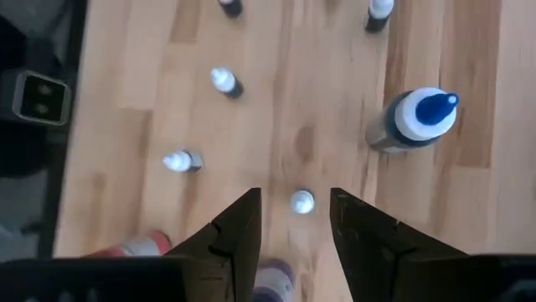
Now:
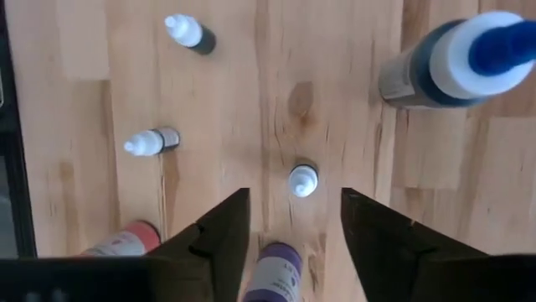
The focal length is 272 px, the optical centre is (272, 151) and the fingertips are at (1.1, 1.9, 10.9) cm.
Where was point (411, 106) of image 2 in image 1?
[387, 148]
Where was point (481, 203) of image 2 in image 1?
[446, 235]
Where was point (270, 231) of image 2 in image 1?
[270, 247]
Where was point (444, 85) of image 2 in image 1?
[403, 130]
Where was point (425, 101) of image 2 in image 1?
[394, 143]
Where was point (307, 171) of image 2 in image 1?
[306, 194]
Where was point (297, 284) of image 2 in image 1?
[290, 295]
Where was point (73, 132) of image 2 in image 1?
[113, 150]
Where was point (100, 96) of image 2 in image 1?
[143, 123]
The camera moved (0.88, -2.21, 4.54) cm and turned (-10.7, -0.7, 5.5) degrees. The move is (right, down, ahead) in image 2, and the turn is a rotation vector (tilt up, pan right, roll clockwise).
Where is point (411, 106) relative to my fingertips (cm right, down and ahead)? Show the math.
Match in image 1: (387, 148)
Lens distortion: small
Without the rotation = (387, 148) rotated by (10.7, 0.7, -5.5) degrees = (390, 85)
Shift in x = 390 - 411 = -21 px
Pixels from centre = 390 - 272 = 118 px
Depth = (focal length * move right - pixels from centre * move ahead) / shift = (272 * 0.88 - 118 * 4.54) / (-21) = (239.36 - 535.72) / (-21) = -296.36 / (-21) = 14.1 cm
Right of the camera = (x - centre x) * depth / focal length = (411 - 272) * 14.1 / 272 = 7.2 cm
Down from the camera = (y - centre y) * depth / focal length = (106 - 151) * 14.1 / 272 = -2.3 cm
From the fingertips = (right, down, depth) - fingertips = (7.2, -2.3, 14.1) - (1.1, 1.9, 10.9) = (6.1, -4.2, 3.2) cm
If I closed now, would that point be between the fingertips? no
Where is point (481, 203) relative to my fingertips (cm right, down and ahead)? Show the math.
Match in image 1: (446, 235)
Lens distortion: small
Without the rotation = (446, 235) rotated by (10.7, 0.7, -5.5) degrees = (450, 166)
Shift in y = 166 - 203 = -37 px
Pixels from centre = 166 - 151 = 15 px
Depth = (focal length * move down - pixels from centre * move ahead) / shift = (272 * (-2.21) - 15 * 4.54) / (-37) = (-601.12 - 68.1) / (-37) = -669.22 / (-37) = 18.1 cm
Right of the camera ≈ 14.1 cm
Down from the camera ≈ 3.5 cm
From the fingertips = (right, down, depth) - fingertips = (14.1, 3.5, 18.1) - (1.1, 1.9, 10.9) = (13.0, 1.6, 7.2) cm
If I closed now, would that point be between the fingertips? no
